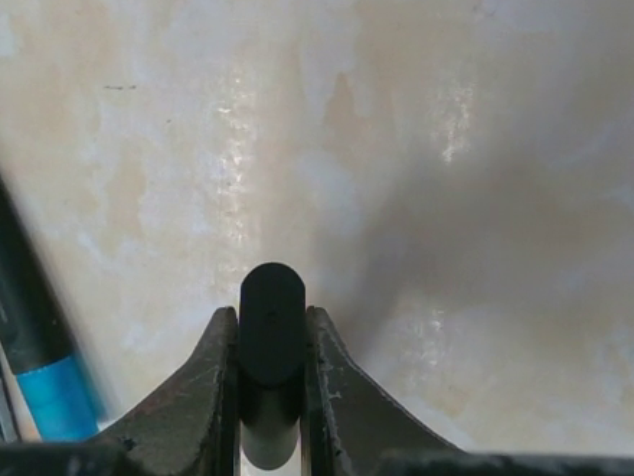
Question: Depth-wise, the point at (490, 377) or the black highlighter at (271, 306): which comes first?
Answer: black highlighter at (271, 306)

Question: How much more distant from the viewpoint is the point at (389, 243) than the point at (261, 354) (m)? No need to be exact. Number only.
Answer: 0.05

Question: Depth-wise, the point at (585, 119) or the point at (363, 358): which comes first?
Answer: point at (585, 119)

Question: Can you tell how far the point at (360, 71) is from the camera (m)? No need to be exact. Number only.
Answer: 0.15

